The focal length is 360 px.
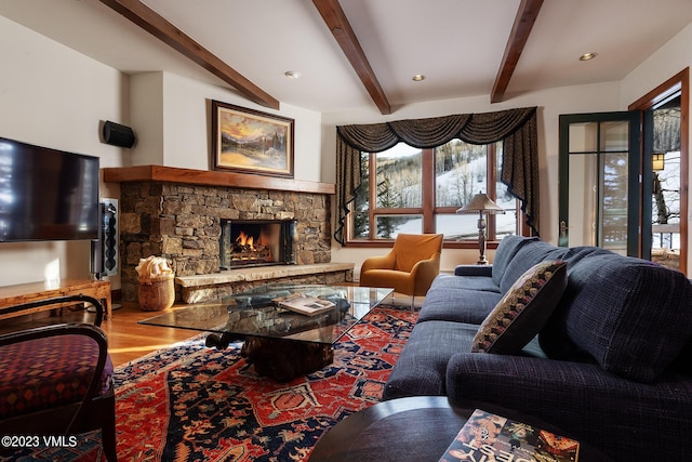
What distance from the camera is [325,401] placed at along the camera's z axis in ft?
5.73

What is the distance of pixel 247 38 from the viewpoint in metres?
3.17

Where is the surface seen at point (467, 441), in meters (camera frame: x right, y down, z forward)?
(0.23, 0.40, 0.68)

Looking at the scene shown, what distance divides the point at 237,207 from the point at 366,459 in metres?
4.13

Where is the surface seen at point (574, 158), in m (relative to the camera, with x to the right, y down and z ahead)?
(2.62, -0.83, 4.09)

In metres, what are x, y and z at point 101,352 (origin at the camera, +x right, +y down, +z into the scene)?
(-0.80, 0.40, 1.17)

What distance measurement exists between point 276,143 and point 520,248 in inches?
135

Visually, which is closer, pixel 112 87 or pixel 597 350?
pixel 597 350

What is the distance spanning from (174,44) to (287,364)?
2861 millimetres

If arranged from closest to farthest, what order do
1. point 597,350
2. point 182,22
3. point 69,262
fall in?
point 597,350, point 182,22, point 69,262

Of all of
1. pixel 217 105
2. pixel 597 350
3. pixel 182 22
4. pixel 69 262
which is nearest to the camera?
pixel 597 350

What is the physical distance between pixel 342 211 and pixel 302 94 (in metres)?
1.67

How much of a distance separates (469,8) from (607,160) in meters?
2.51

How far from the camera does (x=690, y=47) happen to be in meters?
3.02

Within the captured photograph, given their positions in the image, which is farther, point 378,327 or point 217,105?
point 217,105

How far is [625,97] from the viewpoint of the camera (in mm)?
4117

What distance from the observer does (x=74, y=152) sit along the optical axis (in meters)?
3.52

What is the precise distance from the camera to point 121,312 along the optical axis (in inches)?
141

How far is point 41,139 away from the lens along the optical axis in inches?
129

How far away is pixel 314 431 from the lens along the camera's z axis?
1509 millimetres

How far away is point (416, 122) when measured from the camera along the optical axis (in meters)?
4.79

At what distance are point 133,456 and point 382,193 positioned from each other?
14.3 feet

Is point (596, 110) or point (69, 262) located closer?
point (69, 262)
